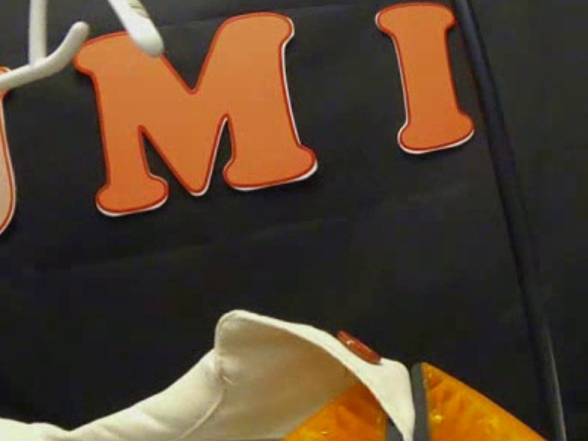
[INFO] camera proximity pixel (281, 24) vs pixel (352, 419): pixel (352, 419)
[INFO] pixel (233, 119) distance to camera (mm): 761
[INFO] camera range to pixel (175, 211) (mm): 757
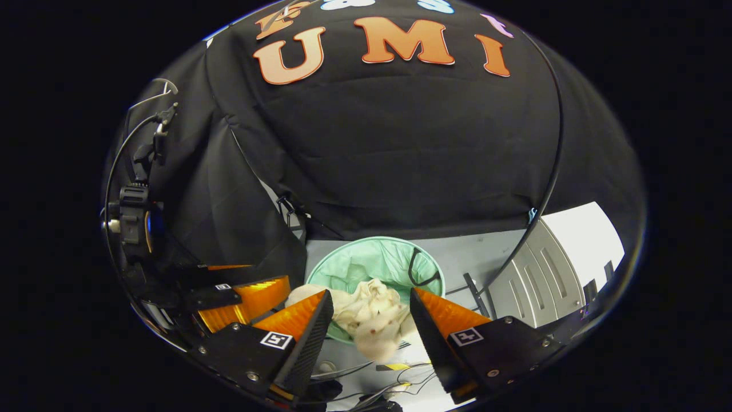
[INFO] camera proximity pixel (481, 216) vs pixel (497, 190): pixel (497, 190)
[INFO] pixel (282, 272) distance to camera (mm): 1037
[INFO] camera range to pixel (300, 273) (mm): 1107
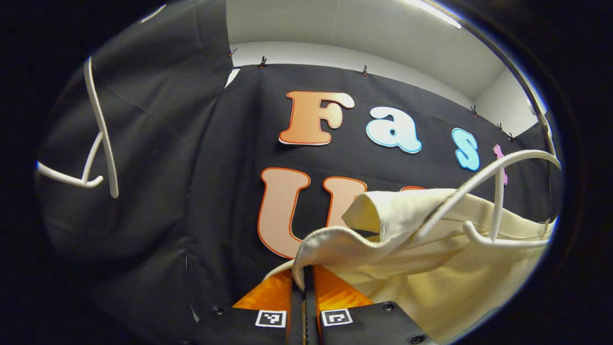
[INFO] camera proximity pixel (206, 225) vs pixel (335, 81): pixel (206, 225)
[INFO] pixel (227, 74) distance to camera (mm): 696
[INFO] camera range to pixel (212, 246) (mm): 494
